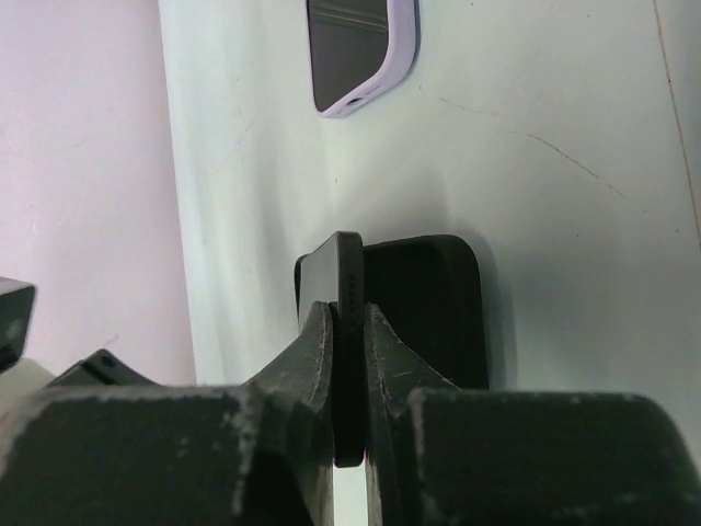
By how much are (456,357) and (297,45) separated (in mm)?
209

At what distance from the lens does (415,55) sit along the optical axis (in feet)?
0.547

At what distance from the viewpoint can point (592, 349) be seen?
0.116 metres

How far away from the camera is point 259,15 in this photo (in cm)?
30.8

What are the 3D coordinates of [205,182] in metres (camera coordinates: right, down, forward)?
(-0.170, -0.089, 0.503)

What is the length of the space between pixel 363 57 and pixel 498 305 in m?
0.112

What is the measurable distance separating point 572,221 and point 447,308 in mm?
49

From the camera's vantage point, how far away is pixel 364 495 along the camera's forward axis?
0.764ft

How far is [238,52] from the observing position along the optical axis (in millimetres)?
355

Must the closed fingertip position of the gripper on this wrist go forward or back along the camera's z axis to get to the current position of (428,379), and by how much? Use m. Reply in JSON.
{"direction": "back", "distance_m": 0.067}

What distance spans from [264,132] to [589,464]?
322 millimetres

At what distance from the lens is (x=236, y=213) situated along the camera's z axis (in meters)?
0.405

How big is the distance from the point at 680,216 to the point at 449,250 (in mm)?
67

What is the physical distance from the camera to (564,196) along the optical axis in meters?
0.120

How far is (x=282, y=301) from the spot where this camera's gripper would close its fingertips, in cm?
17.9

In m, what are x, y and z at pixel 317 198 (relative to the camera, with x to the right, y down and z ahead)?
(-0.020, -0.035, 0.256)

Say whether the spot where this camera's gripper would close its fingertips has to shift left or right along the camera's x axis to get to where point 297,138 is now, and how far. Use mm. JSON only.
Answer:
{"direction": "left", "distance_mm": 33}

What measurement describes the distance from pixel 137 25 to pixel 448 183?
772 millimetres

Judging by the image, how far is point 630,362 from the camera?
108 millimetres

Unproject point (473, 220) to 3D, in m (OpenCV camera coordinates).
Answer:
(0.043, -0.013, 0.150)

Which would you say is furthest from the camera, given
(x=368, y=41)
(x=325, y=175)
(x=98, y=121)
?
(x=98, y=121)

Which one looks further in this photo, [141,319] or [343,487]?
[141,319]

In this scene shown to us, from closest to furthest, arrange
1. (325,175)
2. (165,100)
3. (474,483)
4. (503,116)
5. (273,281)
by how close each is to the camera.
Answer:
(474,483), (503,116), (325,175), (273,281), (165,100)

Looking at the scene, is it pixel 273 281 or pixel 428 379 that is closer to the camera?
pixel 428 379

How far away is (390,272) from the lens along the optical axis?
0.173 m

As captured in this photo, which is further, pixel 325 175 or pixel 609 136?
pixel 325 175

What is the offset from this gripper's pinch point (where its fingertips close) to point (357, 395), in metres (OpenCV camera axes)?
(0.003, 0.019, -0.038)
